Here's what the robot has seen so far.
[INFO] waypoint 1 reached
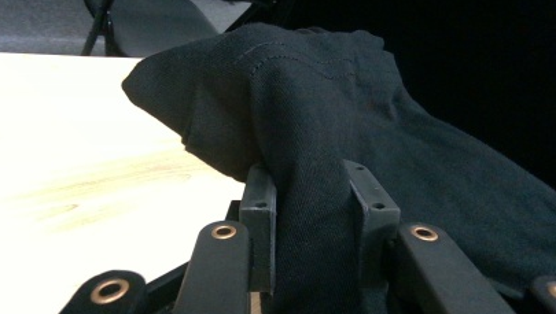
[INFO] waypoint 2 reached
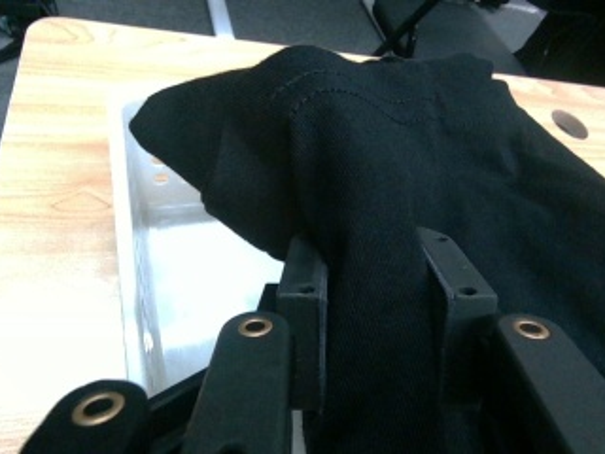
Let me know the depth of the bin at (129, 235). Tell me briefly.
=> Its depth is about 166 millimetres.
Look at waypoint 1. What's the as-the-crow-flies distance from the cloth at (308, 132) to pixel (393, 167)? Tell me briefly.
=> The distance is about 93 millimetres.
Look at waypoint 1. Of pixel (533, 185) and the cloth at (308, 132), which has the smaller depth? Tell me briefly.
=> The cloth at (308, 132) is the nearer one.
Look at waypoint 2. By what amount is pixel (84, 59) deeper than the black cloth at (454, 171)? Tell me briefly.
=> Just about 174 millimetres.
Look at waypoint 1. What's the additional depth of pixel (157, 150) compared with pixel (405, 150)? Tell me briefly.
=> About 131 millimetres further away.
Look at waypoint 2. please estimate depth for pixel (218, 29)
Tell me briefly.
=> Somewhere near 1460 millimetres.
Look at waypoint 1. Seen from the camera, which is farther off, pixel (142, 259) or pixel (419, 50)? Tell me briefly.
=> It would be pixel (419, 50).
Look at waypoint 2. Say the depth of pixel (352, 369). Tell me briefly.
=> Depth: 75 millimetres.
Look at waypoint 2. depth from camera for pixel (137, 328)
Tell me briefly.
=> About 149 millimetres from the camera.
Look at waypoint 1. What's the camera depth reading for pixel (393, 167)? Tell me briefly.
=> Pixel (393, 167) sits about 159 millimetres away.
